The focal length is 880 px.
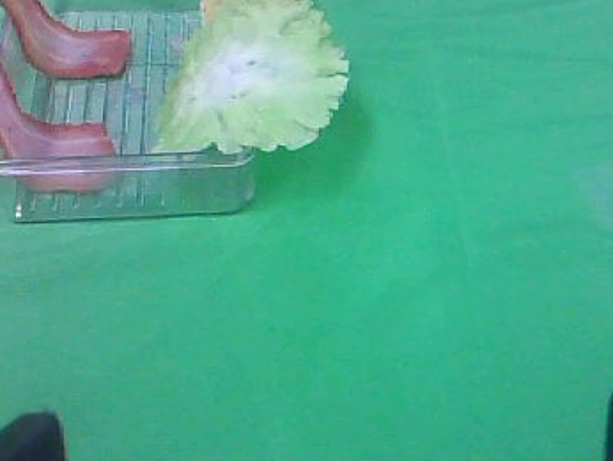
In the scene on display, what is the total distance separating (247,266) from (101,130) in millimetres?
119

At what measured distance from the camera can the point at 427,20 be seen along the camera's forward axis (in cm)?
56.6

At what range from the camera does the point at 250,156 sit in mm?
430

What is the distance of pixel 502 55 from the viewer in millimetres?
545

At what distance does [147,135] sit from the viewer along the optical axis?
1.609 ft

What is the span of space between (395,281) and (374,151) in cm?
8.9

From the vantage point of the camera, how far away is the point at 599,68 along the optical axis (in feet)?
1.773

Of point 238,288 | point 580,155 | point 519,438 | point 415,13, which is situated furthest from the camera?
point 415,13

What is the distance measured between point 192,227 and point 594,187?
0.216 meters

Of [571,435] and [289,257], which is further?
[289,257]

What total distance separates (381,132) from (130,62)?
0.157 meters

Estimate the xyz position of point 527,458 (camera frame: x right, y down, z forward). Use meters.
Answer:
(0.094, 0.097, 0.374)

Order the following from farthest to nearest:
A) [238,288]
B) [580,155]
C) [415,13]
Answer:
[415,13]
[580,155]
[238,288]

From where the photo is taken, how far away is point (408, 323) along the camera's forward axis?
41.7cm

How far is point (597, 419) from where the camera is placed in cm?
38.7

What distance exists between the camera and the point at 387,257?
44.2 centimetres

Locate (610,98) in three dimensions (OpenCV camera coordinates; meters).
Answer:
(0.180, -0.078, 0.523)

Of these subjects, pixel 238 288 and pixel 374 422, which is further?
pixel 238 288

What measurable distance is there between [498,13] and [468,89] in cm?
7.9

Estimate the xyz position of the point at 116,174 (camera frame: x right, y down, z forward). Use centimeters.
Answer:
(-9.5, -2.8, 44.4)

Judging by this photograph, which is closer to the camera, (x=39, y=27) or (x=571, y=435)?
(x=571, y=435)

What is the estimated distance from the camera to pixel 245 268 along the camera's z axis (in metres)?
0.436
